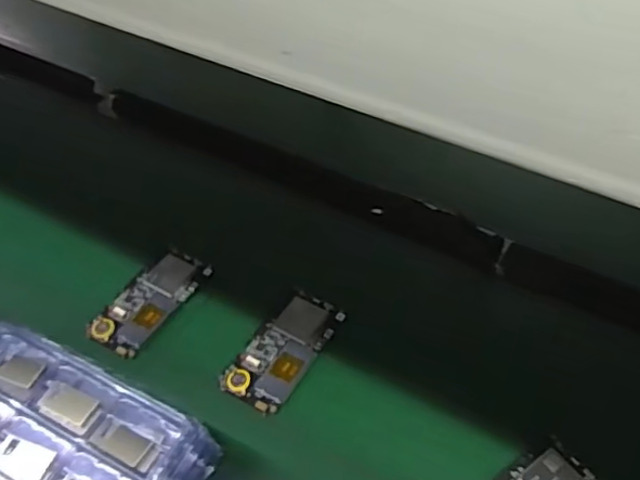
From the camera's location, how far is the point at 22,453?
46.7 centimetres

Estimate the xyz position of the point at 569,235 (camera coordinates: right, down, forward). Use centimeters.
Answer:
(27.3, -0.2, 64.7)

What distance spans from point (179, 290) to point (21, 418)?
7.61 inches

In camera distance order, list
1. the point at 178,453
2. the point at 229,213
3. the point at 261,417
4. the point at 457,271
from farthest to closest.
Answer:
the point at 229,213
the point at 457,271
the point at 261,417
the point at 178,453

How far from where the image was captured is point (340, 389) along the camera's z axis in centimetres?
54.2

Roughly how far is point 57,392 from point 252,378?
156mm

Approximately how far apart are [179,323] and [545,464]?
0.366 metres

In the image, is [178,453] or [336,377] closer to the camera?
[178,453]

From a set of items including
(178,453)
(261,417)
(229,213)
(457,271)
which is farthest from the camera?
(229,213)

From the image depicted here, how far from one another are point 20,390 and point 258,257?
1.294ft

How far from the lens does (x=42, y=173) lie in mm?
1003

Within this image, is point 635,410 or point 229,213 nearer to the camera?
point 635,410

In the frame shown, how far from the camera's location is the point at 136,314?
0.620 metres

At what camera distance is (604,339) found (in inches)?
24.24

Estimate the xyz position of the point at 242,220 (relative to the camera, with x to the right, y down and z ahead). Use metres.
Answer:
(-0.100, -0.020, 0.852)

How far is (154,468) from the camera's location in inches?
17.31

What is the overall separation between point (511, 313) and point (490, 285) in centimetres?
4.0

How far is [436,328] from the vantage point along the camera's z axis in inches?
27.42

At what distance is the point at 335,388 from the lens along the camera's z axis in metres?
0.544

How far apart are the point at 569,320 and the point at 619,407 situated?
0.104 metres

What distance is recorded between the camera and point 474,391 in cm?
65.9

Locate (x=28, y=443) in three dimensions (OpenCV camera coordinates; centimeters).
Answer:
(-21.3, 15.5, 47.2)
